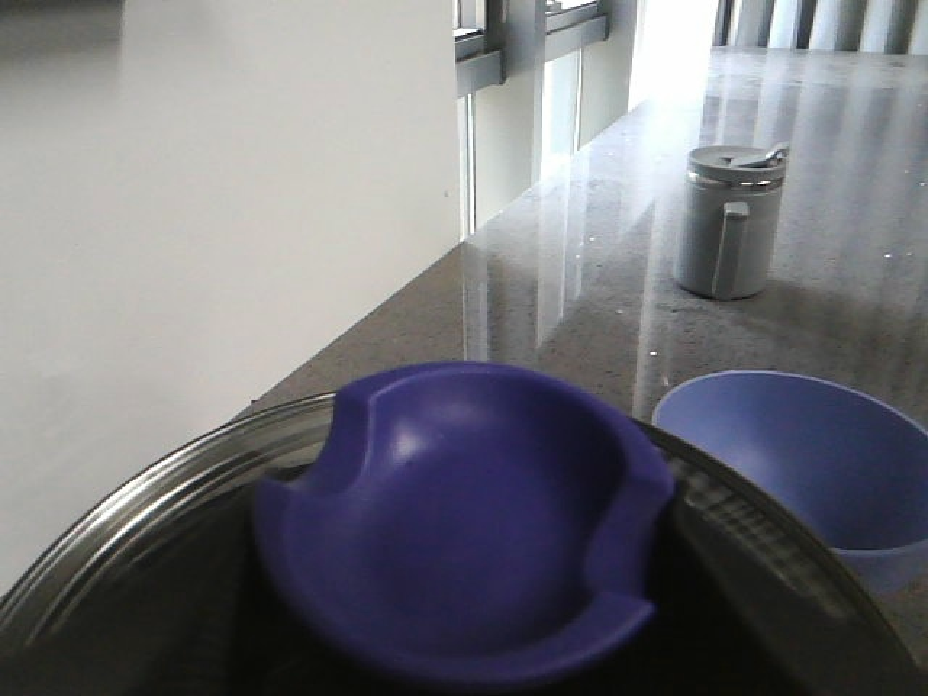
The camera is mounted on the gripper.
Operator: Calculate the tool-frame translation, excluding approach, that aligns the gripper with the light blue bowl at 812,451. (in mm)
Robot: right by 206 mm; down by 148 mm
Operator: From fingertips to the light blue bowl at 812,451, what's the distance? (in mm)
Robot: 368 mm
